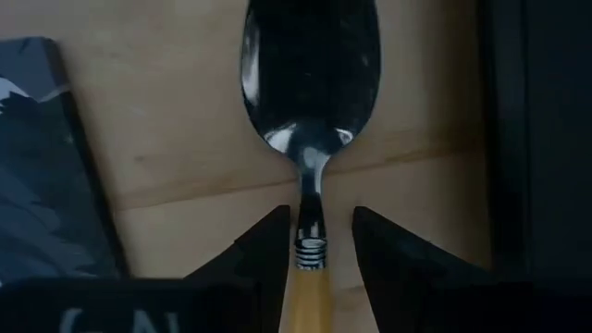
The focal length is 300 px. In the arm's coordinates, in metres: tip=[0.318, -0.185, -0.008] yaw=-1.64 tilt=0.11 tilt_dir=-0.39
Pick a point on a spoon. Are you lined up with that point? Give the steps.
Spoon: at (311, 41)
Where the gripper would land: (325, 221)
Error right in the picture: about -0.006 m
Error up in the picture: about 0.061 m
Picture right, in the arm's axes = (cos(yaw), sin(yaw)) = (cos(-1.64), sin(-1.64)) = (-0.069, -0.998)
Picture up, in the arm's axes = (-sin(yaw), cos(yaw)) = (0.998, -0.069)
Move = error right * picture right + error up * picture up = -0.006 * (-0.069, -0.998) + 0.061 * (0.998, -0.069) = (0.061, 0.002) m
Target = tip + move = (0.318, -0.185) + (0.061, 0.002) = (0.379, -0.183) m
Length of the move = sqrt(0.061^2 + 0.002^2) = 0.061 m
Lined up (within 0.02 m)? 0.061 >= 0.02, so no
